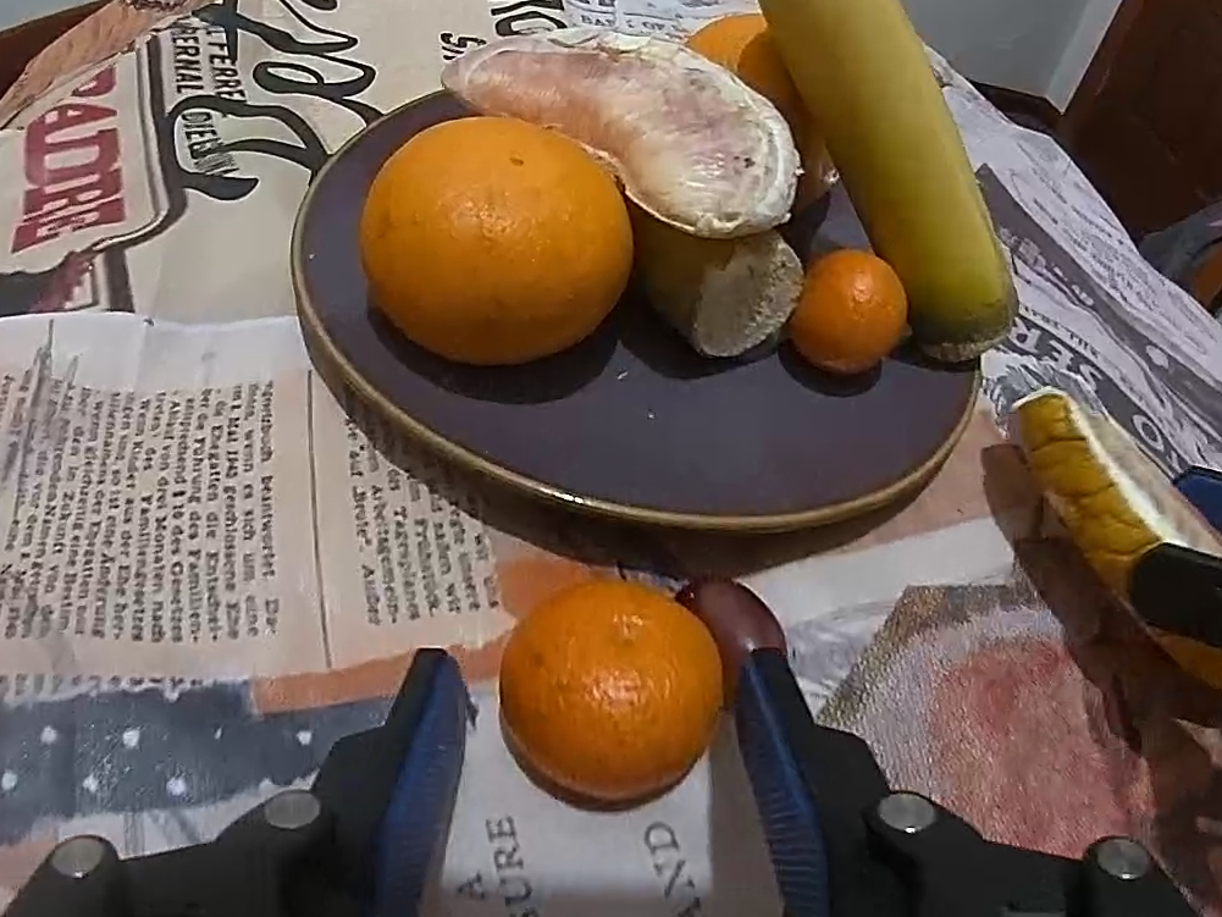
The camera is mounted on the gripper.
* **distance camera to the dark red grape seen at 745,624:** 5.4 in
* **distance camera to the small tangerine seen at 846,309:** 7.1 in
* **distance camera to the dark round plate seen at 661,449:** 6.7 in
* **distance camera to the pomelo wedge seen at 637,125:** 6.5 in
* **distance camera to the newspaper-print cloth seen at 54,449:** 5.3 in
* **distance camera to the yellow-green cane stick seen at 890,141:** 6.6 in
